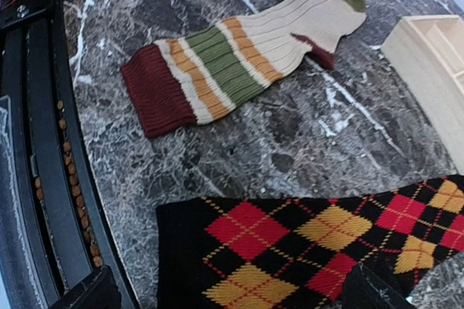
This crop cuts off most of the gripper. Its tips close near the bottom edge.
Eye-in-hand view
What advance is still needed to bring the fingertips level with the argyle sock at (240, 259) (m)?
0.059 metres

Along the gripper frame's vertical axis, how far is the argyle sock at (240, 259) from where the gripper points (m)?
down by 0.045 metres

